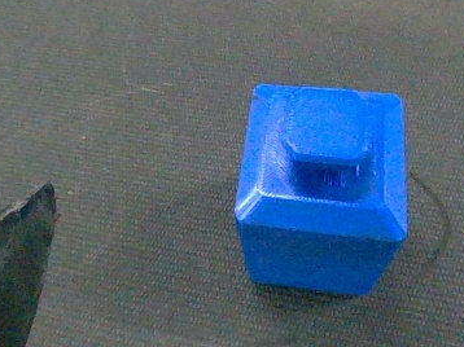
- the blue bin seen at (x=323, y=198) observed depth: 13.6 cm
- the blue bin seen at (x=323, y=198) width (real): 4.4 cm
